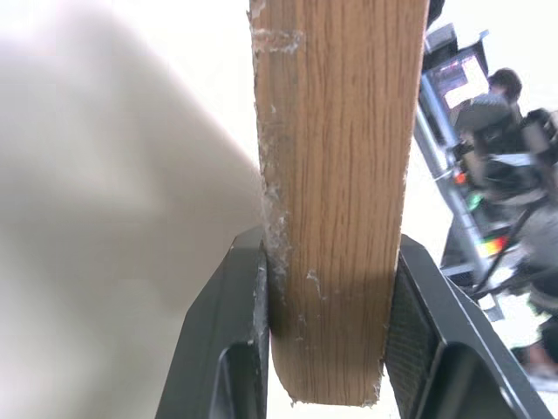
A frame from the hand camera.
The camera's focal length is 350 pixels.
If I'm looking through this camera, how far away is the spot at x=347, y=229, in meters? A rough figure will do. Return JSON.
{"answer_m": 0.06}
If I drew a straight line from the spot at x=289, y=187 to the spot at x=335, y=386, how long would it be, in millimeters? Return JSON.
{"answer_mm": 49}
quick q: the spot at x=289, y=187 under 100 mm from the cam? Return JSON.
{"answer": true}
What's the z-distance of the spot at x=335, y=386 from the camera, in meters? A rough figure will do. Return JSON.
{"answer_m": 0.08}
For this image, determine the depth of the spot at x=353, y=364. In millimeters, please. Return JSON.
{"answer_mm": 75}
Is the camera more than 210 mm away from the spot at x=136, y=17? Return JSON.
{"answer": false}
